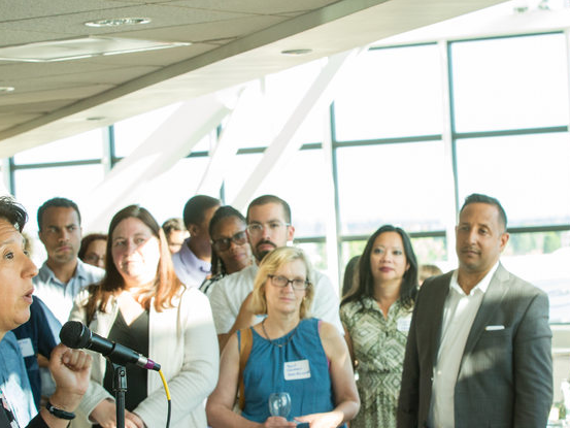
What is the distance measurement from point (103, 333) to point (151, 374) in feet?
0.75

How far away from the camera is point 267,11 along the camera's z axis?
4763mm

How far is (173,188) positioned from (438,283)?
945cm

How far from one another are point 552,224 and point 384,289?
7660 mm

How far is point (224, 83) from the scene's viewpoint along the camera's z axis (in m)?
6.75

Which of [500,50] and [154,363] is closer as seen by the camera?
[154,363]

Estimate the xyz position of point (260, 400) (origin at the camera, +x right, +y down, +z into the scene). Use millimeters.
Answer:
(-92, 698, 4068)

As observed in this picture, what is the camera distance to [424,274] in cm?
671

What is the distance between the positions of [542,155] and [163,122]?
4299mm

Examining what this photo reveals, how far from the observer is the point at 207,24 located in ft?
16.3

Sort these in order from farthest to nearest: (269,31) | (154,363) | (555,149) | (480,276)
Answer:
(555,149), (269,31), (480,276), (154,363)

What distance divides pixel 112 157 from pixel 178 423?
10.3 metres

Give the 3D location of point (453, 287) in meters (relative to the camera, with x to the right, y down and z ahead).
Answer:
(0.67, 0.29, 4.28)

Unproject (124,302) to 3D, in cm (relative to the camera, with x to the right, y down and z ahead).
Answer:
(-58, 32, 400)

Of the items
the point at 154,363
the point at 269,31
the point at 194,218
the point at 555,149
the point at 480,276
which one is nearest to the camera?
the point at 154,363

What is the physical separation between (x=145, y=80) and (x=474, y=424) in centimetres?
357

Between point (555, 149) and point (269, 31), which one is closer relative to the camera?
point (269, 31)

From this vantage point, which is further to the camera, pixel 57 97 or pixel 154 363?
pixel 57 97

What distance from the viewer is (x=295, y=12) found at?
488cm

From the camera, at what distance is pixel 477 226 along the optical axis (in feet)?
13.8

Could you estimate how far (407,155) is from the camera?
41.2 ft

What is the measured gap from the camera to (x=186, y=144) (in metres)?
12.0

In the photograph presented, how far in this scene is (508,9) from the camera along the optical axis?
11803 millimetres
